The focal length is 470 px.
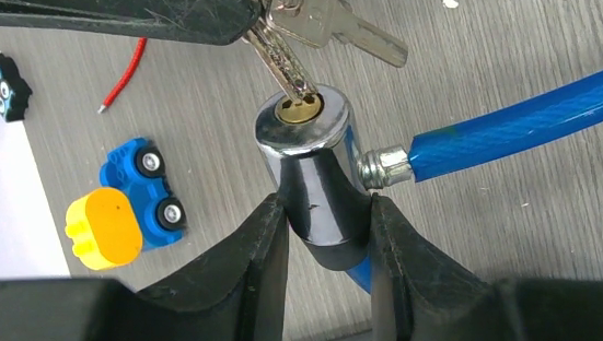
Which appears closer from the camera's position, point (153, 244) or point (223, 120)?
point (223, 120)

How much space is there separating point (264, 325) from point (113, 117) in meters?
0.399

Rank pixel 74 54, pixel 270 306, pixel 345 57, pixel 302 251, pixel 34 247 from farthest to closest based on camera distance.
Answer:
pixel 34 247
pixel 74 54
pixel 302 251
pixel 345 57
pixel 270 306

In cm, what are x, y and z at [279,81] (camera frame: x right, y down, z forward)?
(-0.5, -2.1, 11.2)

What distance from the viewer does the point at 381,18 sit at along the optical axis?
26.9 centimetres

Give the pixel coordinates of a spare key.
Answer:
[354, 28]

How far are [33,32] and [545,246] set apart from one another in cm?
51.3

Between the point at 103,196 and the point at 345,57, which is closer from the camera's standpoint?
the point at 345,57

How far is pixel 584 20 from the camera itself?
0.682ft

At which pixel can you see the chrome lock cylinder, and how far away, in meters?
(306, 167), 0.108 meters

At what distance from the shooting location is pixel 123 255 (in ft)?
1.270

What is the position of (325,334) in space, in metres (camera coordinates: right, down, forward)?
(0.019, 0.122, 0.359)

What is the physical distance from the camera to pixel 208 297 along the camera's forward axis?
0.071 m

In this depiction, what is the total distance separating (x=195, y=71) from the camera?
372 millimetres

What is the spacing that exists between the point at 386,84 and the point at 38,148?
0.445 meters

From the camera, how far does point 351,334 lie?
0.329 m

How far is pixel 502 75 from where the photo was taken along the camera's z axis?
237 millimetres

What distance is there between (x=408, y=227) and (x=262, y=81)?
9.53 inches

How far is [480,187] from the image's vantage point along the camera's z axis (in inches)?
10.21
